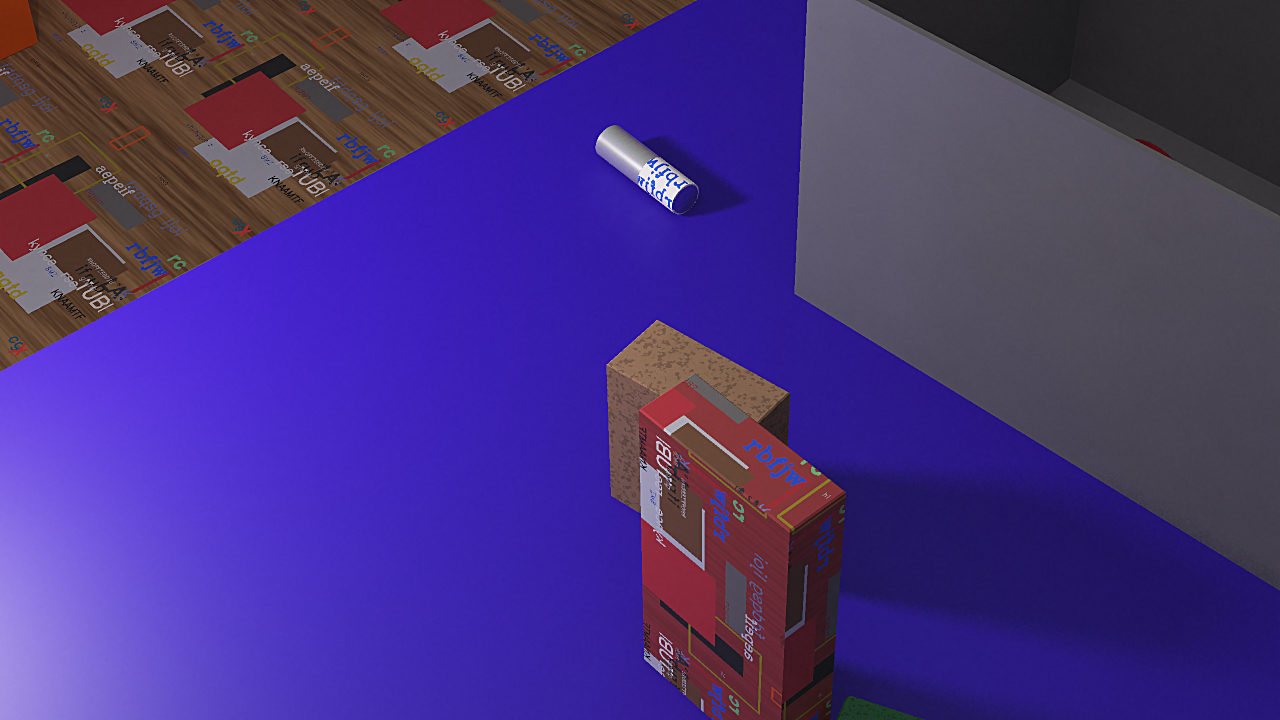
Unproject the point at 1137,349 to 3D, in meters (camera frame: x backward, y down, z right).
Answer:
(-1.164, -0.005, 0.243)

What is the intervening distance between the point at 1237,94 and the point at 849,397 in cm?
30.5

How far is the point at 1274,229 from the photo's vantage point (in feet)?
3.466

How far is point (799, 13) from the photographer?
1520 mm

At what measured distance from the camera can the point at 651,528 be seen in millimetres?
1084

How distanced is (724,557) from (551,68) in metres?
1.655

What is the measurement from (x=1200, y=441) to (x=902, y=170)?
202 mm

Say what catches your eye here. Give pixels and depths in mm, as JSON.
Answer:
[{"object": "box", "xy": [736, 560], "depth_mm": 1035}]

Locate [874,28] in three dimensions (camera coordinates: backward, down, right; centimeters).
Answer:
(-117.1, -16.3, 11.5)

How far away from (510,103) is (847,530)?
0.392 m

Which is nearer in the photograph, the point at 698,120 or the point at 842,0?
the point at 842,0

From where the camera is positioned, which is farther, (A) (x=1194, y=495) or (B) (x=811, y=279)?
(B) (x=811, y=279)

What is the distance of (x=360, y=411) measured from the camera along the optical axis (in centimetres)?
128.2

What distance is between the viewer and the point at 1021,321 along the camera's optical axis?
121.4cm

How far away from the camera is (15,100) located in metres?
2.614

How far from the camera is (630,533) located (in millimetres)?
1220

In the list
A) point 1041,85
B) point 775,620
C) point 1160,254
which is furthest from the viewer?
point 1041,85

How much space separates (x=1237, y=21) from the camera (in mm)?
1347
